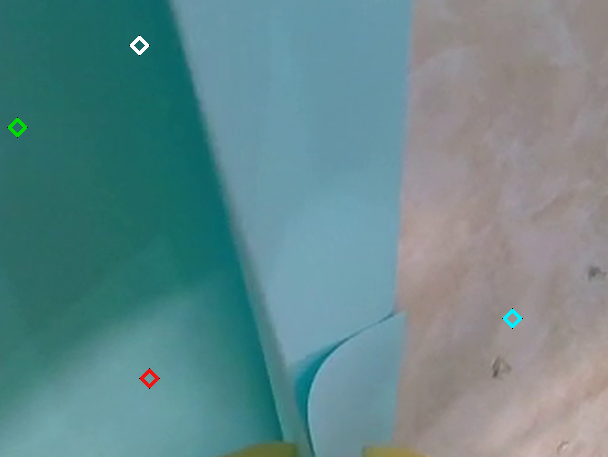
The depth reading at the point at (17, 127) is 9 centimeters.
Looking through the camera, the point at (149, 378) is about 11 centimeters away.
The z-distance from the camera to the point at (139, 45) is 9 centimeters.
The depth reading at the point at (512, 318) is 20 centimeters.
